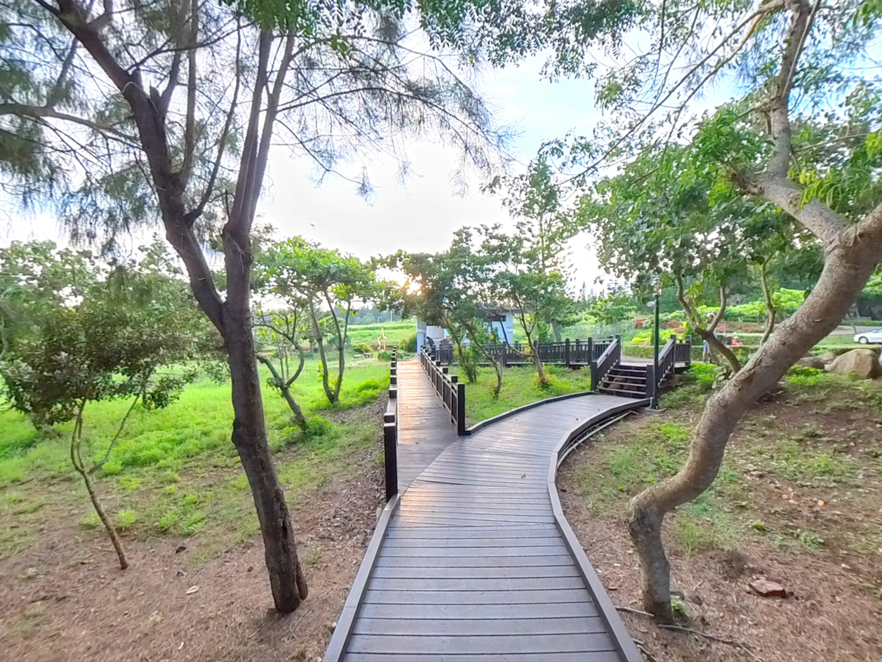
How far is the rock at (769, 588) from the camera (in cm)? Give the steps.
Edge pixels: (749, 587), (787, 590)
Actual span: about 30.0 cm
Span in the image = sqrt((787 - 749)^2 + (590 - 587)^2) = 38 px
Focal length: about 420 px
Depth = focal length * actual span / span in the image = 420 * 30.0 / 38 = 331.6 cm
